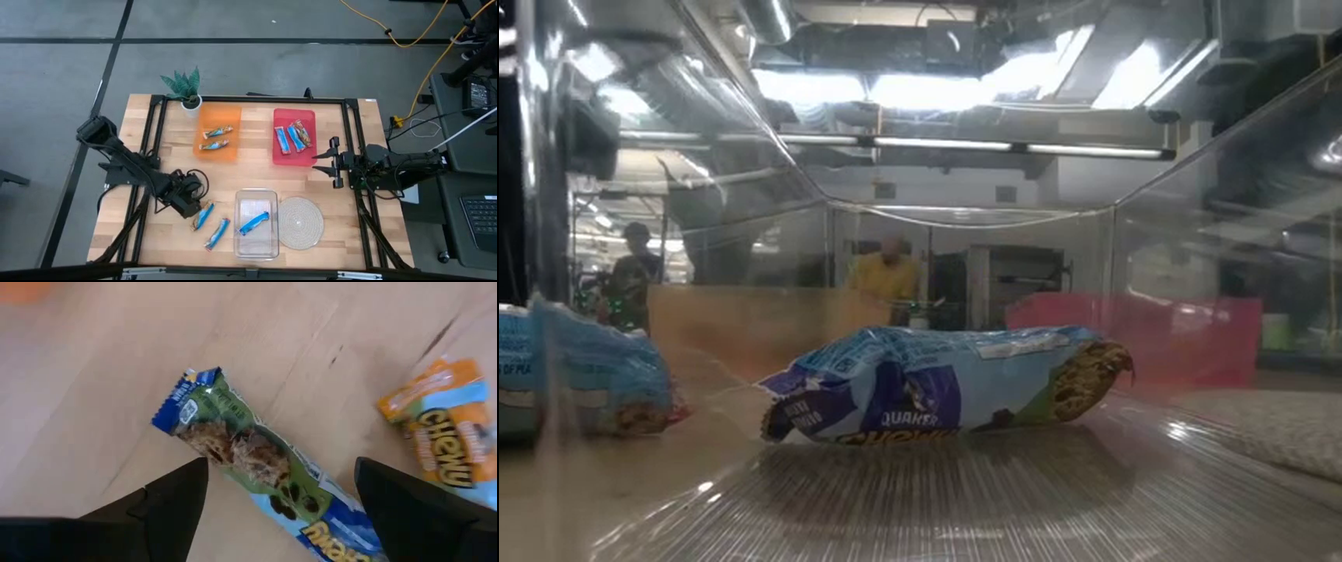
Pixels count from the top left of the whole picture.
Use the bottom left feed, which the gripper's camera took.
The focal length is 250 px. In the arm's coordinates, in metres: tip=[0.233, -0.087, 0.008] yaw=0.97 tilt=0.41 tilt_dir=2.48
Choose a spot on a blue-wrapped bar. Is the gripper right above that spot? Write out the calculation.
Blue-wrapped bar: at (257, 457)
Going straight down, the gripper lands at: (274, 468)
Error right in the picture ≈ -0.008 m
Error up in the picture ≈ 0.005 m
Picture right, in the arm's axes = (cos(yaw), sin(yaw)) = (cos(0.97), sin(0.97)) = (0.565, 0.825)
Picture up, in the arm's axes = (-sin(yaw), cos(yaw)) = (-0.825, 0.565)
Move = error right × picture right + error up × picture up = -0.008 × (0.565, 0.825) + 0.005 × (-0.825, 0.565) = (-0.009, -0.004) m
Target = tip + move = (0.233, -0.087) + (-0.009, -0.004) = (0.224, -0.091) m
Distance to move = √((-0.009)² + (-0.004)²) = 0.010 m
Lined up (within 0.02 m)? 0.010 < 0.02, so yes
